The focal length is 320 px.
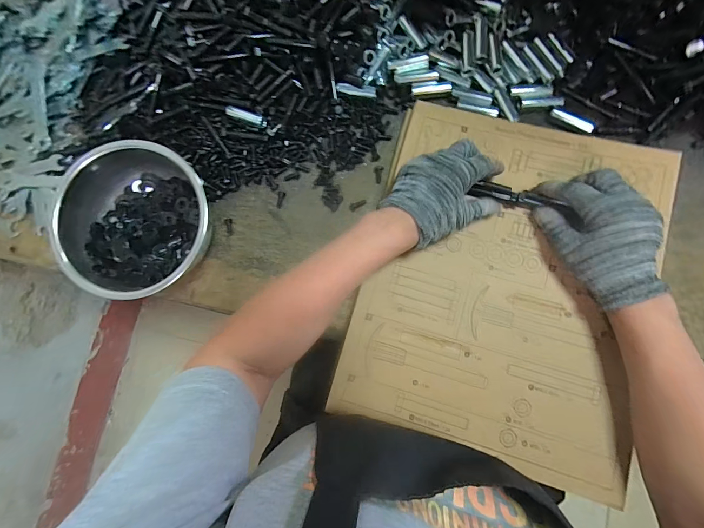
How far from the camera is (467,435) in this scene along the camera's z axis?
0.328m

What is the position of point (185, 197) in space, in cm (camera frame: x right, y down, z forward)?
(-20.0, -8.0, 38.9)

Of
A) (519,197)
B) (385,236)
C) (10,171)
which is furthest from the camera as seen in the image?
(10,171)

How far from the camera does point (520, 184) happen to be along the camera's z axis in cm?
36.3

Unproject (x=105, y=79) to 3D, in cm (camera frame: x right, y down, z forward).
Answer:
(-32.0, -23.9, 42.1)

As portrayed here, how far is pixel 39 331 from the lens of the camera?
0.700 metres

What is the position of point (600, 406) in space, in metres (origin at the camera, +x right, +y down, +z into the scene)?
(0.242, 0.138, 0.315)

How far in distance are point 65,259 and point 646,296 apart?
1.822 ft

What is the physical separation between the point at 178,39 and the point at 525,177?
0.421 meters

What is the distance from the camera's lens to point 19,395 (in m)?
0.683

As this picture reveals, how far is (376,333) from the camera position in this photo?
35.5cm

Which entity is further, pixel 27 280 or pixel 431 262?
pixel 27 280

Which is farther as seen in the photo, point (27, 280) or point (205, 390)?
point (27, 280)

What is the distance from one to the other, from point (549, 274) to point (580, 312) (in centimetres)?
4.9

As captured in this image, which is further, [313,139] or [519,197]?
[313,139]

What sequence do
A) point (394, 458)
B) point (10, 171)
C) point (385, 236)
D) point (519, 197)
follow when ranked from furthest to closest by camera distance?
point (10, 171) → point (519, 197) → point (385, 236) → point (394, 458)

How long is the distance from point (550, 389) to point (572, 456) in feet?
0.204

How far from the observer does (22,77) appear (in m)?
0.388

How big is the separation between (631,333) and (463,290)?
0.147 metres

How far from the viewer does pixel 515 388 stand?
0.332 meters

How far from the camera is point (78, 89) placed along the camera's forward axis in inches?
15.95

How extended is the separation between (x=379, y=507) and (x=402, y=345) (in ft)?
0.553

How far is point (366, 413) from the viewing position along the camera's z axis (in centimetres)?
33.8
